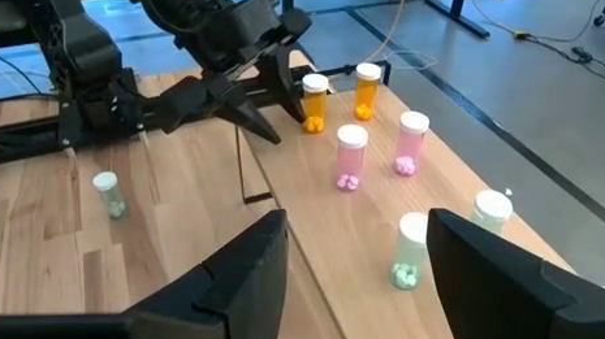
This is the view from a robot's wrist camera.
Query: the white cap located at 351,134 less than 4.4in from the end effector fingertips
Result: No.
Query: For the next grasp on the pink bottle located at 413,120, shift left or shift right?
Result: Right.
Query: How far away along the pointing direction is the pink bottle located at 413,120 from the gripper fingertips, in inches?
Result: 10.9in.
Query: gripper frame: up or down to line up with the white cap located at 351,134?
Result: Down.
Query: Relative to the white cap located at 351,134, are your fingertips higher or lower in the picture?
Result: Lower.
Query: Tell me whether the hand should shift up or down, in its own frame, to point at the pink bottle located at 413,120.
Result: Down.
